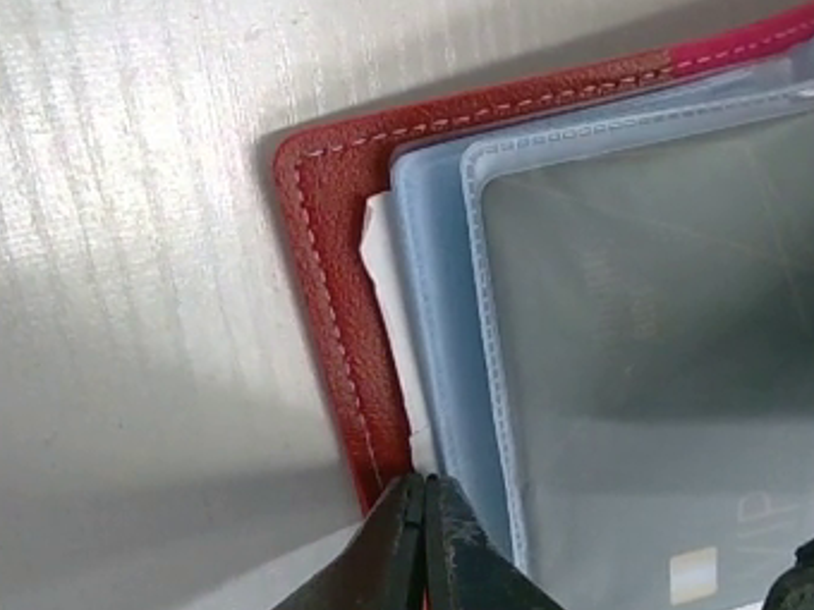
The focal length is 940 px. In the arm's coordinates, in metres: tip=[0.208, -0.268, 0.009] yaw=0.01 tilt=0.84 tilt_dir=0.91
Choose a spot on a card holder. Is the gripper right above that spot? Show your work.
Card holder: at (336, 266)
Going straight down, the gripper lands at: (404, 488)
Gap right in the image ≈ -0.014 m
Gap up in the image ≈ 0.037 m
Image right, in the arm's axes = (cos(yaw), sin(yaw)) = (cos(0.01), sin(0.01)) = (1.000, 0.010)
Image up, in the arm's axes = (-sin(yaw), cos(yaw)) = (-0.010, 1.000)
Move = gap right · image right + gap up · image up = -0.014 · (1.000, 0.010) + 0.037 · (-0.010, 1.000) = (-0.014, 0.037) m
Target = tip + move = (0.208, -0.268) + (-0.014, 0.037) = (0.194, -0.231) m
Length of the move = √((-0.014)² + 0.037²) = 0.040 m
Lined up (within 0.02 m)? 0.040 ≥ 0.02, so no
